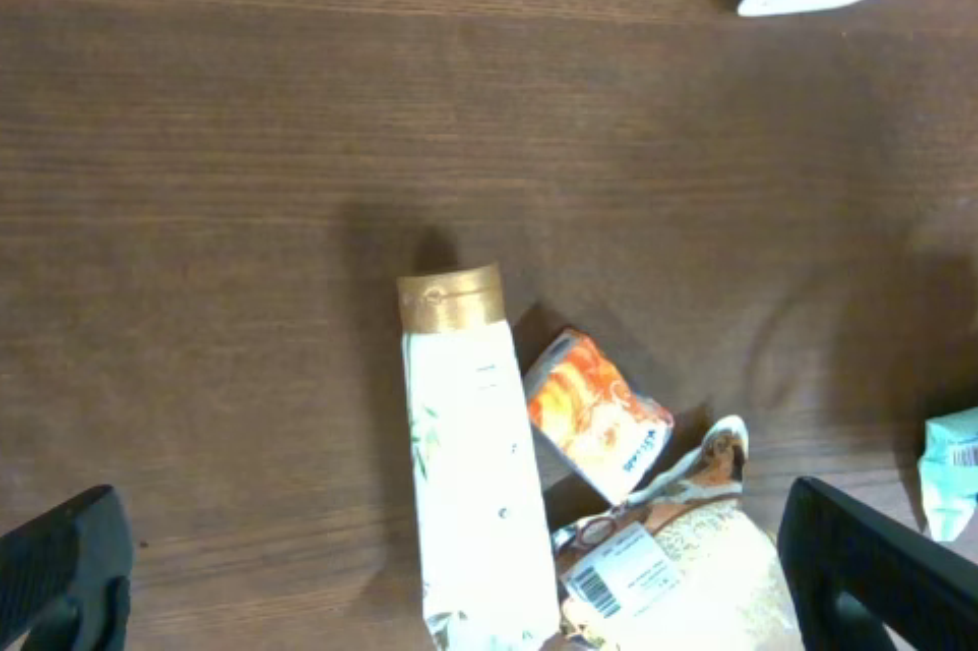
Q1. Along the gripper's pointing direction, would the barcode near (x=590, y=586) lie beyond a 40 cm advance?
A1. no

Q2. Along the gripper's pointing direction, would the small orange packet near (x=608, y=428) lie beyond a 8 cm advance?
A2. yes

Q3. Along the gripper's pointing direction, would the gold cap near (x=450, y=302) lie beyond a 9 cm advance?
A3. yes

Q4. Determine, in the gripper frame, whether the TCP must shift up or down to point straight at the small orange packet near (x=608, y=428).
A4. down

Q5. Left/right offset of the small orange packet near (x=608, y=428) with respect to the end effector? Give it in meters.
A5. right: 0.074 m

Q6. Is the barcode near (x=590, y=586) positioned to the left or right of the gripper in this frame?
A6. right

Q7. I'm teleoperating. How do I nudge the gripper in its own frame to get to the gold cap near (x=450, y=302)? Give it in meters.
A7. left: 0.004 m, down: 0.061 m, forward: 0.184 m

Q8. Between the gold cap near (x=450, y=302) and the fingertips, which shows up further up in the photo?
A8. the gold cap near (x=450, y=302)

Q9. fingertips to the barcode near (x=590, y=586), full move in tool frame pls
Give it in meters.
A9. right: 0.064 m, down: 0.200 m, forward: 0.152 m

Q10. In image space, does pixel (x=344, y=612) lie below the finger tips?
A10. yes

